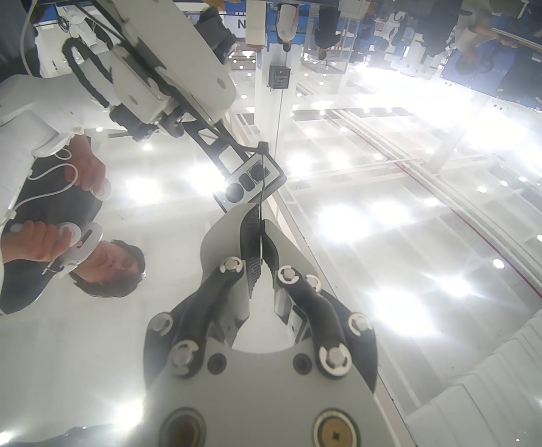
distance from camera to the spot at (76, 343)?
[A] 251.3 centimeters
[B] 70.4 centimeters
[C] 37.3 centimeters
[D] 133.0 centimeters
[A] 251.3 centimeters
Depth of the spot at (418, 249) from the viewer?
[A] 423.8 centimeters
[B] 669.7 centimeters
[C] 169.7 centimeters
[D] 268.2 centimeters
[A] 423.8 centimeters
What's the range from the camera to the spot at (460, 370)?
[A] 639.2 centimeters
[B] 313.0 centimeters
[B] 313.0 centimeters
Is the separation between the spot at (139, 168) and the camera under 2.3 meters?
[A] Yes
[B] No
[B] No
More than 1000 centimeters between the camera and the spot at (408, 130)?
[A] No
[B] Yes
[A] No
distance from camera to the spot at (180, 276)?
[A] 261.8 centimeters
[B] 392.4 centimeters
[B] 392.4 centimeters
